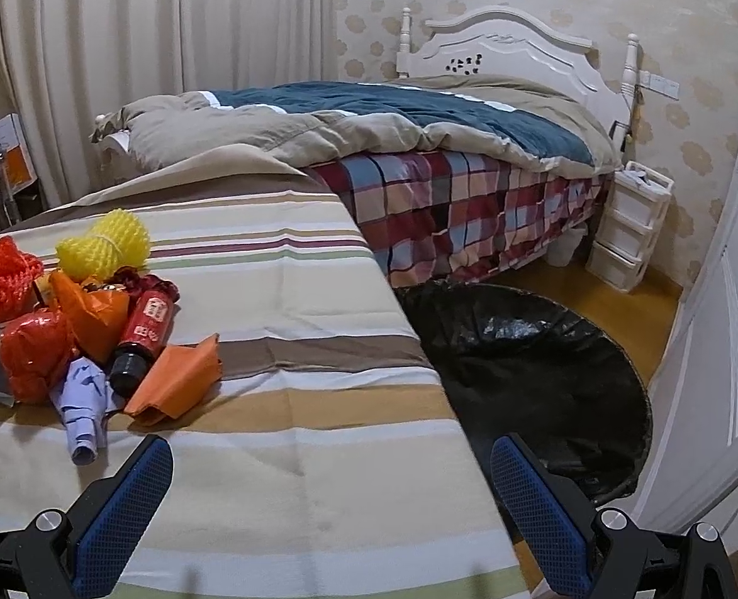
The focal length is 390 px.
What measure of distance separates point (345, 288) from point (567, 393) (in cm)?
27.7

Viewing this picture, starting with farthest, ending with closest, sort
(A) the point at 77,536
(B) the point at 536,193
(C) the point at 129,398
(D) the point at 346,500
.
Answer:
(B) the point at 536,193 → (C) the point at 129,398 → (D) the point at 346,500 → (A) the point at 77,536

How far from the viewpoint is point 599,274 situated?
1.64 meters

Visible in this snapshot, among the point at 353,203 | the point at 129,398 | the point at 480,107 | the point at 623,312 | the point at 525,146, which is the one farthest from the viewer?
the point at 623,312

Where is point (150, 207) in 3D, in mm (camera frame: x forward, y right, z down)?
(371, -237, -106)

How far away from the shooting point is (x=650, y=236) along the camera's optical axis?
143.0 centimetres

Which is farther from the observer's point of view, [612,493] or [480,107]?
[480,107]

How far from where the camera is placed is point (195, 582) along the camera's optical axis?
0.326 feet

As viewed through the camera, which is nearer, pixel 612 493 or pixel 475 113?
pixel 612 493

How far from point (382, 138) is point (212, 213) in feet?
1.20

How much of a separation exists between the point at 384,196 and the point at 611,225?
1418 mm

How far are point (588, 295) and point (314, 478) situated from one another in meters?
1.69

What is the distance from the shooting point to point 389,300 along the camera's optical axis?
25.2 centimetres

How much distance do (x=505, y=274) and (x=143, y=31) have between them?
6.873 feet

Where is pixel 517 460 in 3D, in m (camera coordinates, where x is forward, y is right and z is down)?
(0.092, 0.041, 0.042)

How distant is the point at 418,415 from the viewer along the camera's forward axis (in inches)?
6.85

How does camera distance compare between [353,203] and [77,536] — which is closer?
[77,536]

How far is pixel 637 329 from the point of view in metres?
1.34

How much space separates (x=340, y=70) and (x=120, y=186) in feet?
8.05

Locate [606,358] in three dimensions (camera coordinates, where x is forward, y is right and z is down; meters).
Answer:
(0.346, 0.249, 0.055)

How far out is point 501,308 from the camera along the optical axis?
411 mm

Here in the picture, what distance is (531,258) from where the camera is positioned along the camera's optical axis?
128.9cm

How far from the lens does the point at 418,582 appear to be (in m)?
0.11
